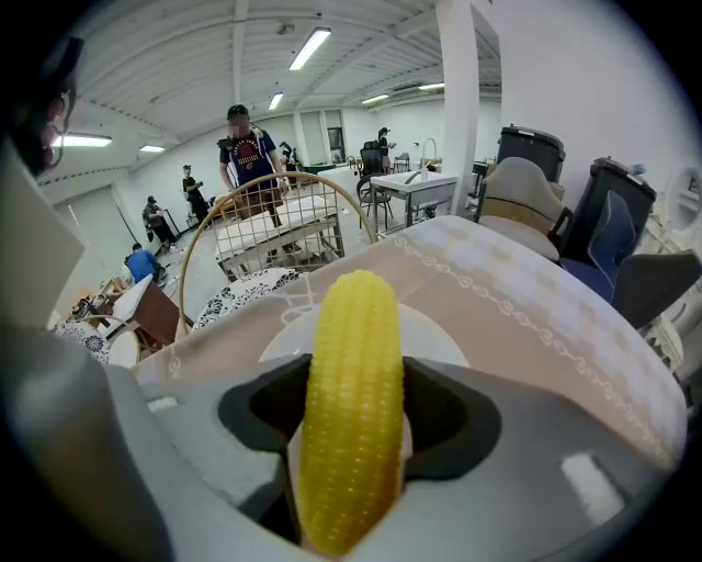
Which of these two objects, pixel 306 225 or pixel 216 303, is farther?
pixel 306 225

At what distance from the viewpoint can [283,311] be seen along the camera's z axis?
0.15m

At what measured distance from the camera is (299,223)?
819 millimetres

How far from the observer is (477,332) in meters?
0.12

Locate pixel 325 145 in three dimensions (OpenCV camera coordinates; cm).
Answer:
(-96.3, -425.7, 452.3)

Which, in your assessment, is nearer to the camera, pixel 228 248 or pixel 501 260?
pixel 501 260

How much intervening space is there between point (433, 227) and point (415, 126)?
578.7 centimetres

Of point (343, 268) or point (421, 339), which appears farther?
point (343, 268)

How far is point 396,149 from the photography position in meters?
4.64

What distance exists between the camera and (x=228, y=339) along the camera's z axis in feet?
0.43

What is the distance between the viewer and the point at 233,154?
1.11 metres

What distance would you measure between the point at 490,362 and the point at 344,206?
3.31 m

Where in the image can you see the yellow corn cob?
(352, 406)

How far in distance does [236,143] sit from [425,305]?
1.93 metres

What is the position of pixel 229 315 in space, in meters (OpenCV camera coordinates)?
(-0.138, 0.044, 0.155)

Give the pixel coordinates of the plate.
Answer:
[436, 336]

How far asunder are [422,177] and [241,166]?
63.77 inches

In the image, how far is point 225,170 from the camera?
1177 millimetres

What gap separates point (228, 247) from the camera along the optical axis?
0.69 metres
